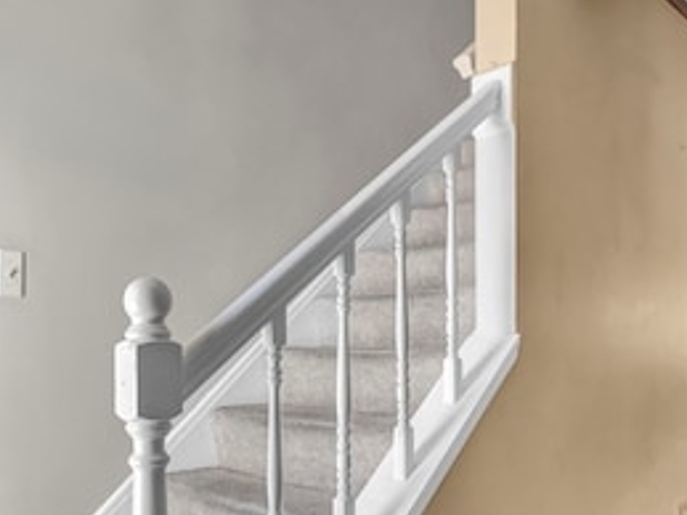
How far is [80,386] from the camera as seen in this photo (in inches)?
80.9

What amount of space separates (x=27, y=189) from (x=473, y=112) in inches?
46.8

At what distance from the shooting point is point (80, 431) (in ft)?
6.70

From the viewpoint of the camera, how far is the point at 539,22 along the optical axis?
6.17ft

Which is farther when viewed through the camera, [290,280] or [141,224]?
[141,224]

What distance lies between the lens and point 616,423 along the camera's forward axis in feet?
6.80

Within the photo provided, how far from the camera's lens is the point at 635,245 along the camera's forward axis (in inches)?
87.1

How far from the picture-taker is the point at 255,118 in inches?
101

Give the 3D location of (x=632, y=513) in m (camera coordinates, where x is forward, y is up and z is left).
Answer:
(2.14, -0.80, -0.90)

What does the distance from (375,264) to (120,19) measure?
3.51 ft

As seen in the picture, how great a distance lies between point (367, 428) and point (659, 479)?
1199mm

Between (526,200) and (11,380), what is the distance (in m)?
1.42

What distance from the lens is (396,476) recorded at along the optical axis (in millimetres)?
1419

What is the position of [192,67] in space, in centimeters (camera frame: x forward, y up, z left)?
(238, 58, 47)

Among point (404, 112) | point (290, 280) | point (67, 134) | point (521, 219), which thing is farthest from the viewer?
point (404, 112)

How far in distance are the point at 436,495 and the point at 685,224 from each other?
158 centimetres

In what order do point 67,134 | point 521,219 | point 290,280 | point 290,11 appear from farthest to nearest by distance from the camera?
point 290,11, point 67,134, point 521,219, point 290,280

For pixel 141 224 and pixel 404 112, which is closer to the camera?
pixel 141 224

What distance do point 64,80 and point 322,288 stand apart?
1.04 metres

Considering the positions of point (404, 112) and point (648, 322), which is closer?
point (648, 322)

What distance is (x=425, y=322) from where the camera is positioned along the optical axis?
79.4 inches

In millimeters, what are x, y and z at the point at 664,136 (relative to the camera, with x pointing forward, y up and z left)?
(2423, 383, -1062)

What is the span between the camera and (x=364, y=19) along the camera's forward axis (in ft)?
10.2
